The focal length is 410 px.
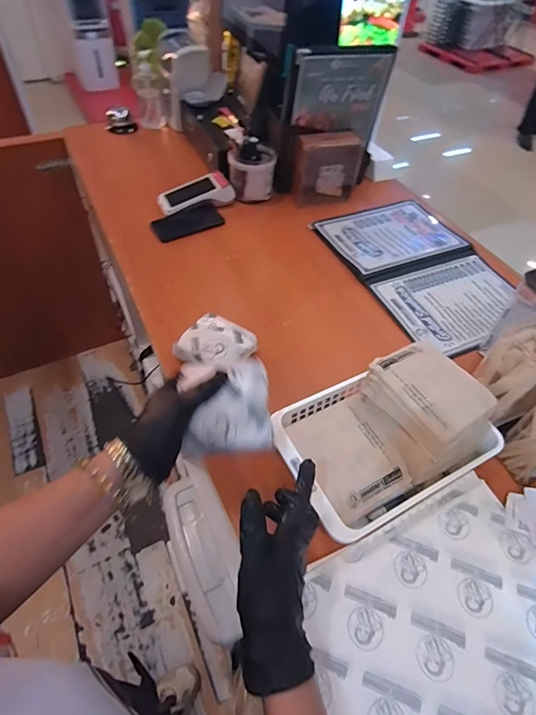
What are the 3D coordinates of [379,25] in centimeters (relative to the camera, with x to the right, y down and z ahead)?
(45.9, -137.0, 167.2)

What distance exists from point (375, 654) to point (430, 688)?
0.064m

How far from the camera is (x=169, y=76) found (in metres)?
1.148

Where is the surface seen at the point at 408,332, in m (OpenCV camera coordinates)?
(0.273, -0.050, 0.788)

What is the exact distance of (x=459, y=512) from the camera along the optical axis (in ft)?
1.868

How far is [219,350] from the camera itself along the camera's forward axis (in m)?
0.676

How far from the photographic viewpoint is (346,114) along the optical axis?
3.176 ft

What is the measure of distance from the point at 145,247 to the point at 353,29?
4.684 feet

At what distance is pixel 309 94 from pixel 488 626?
1003 millimetres

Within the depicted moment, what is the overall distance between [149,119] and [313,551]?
1294 millimetres

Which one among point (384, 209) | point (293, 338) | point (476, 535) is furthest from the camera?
point (384, 209)

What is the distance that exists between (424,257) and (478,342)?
0.248 m

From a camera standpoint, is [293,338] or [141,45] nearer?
[293,338]

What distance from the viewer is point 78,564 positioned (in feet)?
4.311

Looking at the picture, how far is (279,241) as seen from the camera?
0.943m

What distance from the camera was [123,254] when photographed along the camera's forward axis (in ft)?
2.903

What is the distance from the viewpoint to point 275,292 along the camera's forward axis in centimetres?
84.0

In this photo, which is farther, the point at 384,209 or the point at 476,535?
the point at 384,209

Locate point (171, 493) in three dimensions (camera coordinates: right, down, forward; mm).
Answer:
(-260, 366, 1089)

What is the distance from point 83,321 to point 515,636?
171.8 centimetres

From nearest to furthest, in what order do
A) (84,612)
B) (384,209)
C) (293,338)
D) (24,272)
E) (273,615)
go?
1. (273,615)
2. (293,338)
3. (384,209)
4. (84,612)
5. (24,272)

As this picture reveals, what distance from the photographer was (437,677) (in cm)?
45.3

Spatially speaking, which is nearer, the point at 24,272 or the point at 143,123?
the point at 143,123
